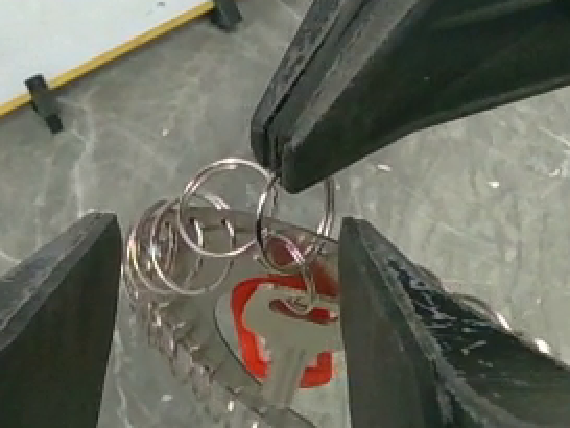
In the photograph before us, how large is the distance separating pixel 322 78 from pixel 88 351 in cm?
5.9

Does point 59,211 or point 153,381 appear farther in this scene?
point 59,211

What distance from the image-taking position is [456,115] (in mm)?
156

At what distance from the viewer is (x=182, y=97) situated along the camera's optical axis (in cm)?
57.4

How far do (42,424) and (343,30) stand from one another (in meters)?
0.08

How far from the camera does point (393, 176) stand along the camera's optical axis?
503 mm

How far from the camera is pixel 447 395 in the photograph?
75 millimetres

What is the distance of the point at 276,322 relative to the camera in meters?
0.17

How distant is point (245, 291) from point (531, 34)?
7.7 cm

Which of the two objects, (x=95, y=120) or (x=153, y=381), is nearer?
(x=153, y=381)

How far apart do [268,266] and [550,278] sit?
324mm

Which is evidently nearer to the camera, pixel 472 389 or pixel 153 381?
pixel 472 389

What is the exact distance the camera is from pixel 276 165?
14.8 cm

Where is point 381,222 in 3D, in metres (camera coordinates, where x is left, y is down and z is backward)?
(-0.056, 0.004, -0.485)

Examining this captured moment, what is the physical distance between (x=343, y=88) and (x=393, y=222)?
0.35m

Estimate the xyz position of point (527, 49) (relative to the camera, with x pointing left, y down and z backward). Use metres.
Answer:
(-0.048, -0.033, -0.163)

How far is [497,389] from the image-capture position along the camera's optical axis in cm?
7.8

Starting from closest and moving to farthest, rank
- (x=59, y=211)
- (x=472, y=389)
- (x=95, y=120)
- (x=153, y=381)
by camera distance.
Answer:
(x=472, y=389) → (x=153, y=381) → (x=59, y=211) → (x=95, y=120)

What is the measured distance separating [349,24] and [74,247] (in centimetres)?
5.8

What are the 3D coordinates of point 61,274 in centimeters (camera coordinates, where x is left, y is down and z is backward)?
(3.1, 0.8, -11.3)

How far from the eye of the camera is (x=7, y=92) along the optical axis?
1.836ft

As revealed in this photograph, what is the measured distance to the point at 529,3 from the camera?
14.3cm

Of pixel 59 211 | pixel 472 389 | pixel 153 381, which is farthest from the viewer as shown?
pixel 59 211
